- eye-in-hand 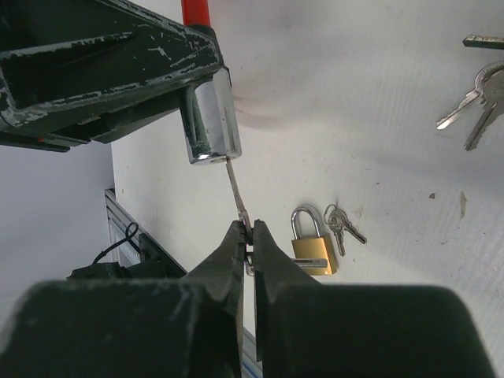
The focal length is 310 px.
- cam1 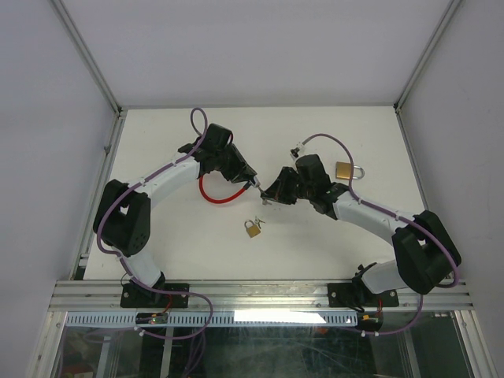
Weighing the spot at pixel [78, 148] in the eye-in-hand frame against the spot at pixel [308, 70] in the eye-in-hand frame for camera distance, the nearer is the spot at pixel [308, 70] in the eye-in-hand frame.
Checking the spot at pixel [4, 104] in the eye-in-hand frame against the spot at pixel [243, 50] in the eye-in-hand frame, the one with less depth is the spot at pixel [4, 104] in the eye-in-hand frame.
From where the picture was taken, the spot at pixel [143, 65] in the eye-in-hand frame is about one hundred twenty-two millimetres away.
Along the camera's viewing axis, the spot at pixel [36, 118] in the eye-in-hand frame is one hundred eleven millimetres out.
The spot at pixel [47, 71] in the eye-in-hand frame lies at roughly one hundred seventeen millimetres from the camera.
